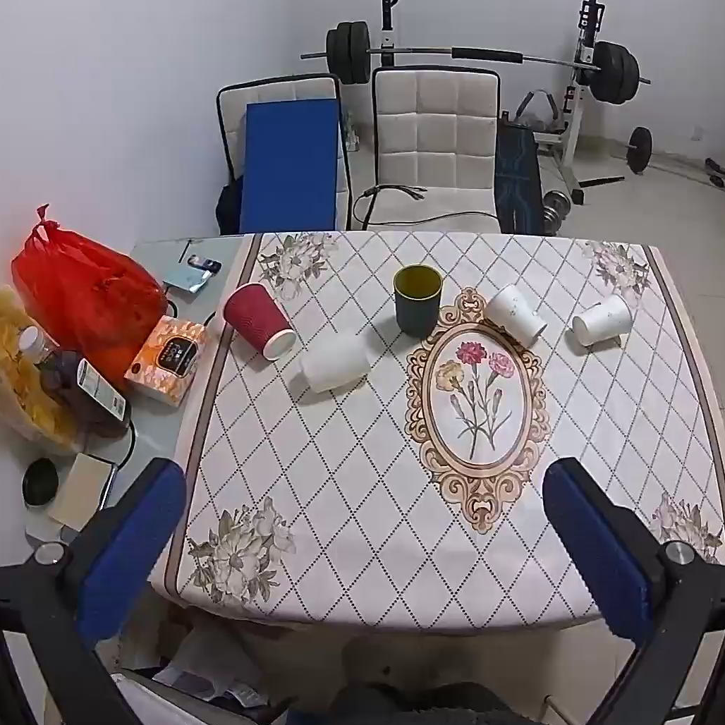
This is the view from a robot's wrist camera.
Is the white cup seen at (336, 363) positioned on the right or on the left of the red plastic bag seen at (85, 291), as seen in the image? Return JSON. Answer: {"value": "right"}
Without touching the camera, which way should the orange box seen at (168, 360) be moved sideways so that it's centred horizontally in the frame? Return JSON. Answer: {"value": "right"}
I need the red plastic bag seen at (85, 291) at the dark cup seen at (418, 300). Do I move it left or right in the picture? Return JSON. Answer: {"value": "right"}
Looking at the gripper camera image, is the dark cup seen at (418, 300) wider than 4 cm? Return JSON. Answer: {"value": true}
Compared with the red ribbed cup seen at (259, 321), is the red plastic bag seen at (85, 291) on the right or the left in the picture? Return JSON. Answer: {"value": "left"}
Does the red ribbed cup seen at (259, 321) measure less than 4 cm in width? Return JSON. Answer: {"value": false}
